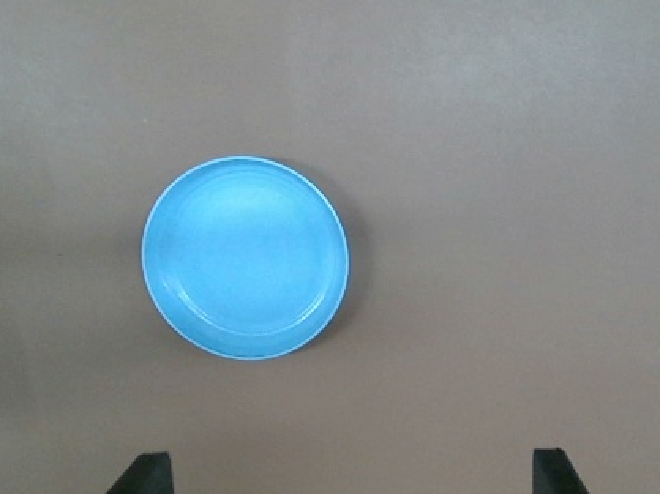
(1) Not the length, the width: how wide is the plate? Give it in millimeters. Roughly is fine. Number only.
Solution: 195
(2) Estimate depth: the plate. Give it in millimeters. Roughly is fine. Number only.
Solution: 589
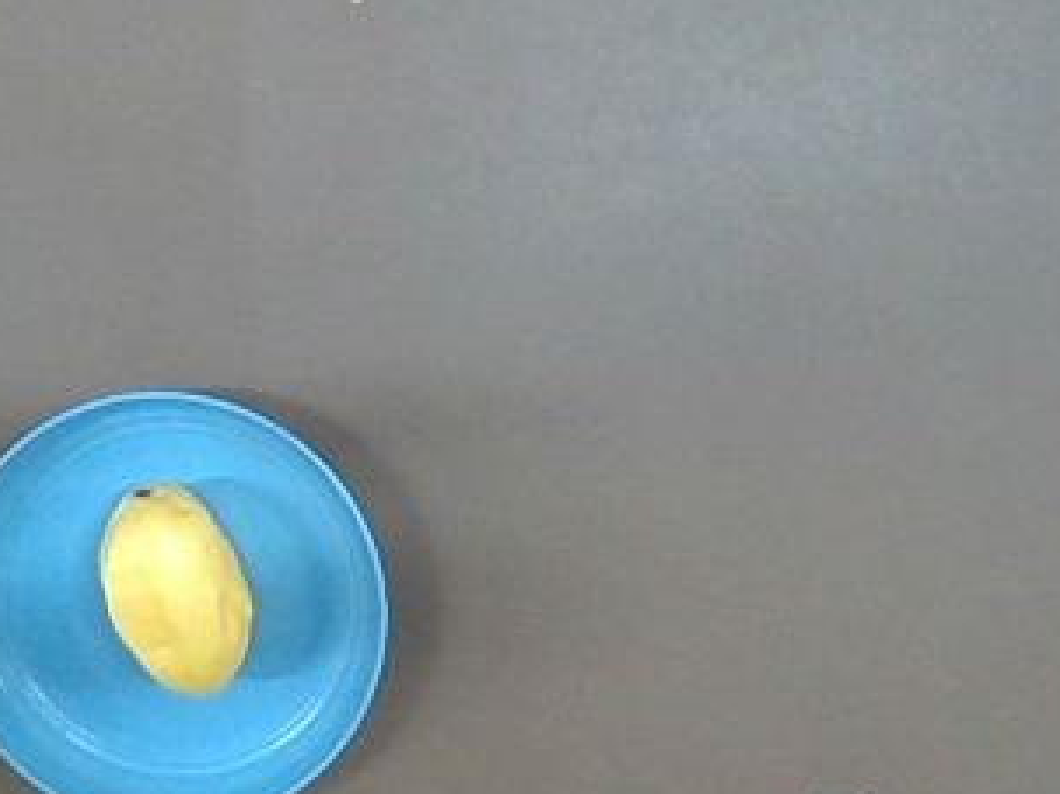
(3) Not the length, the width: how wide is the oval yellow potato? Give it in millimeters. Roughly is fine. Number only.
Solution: 54
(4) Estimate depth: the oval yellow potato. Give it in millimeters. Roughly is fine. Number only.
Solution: 546
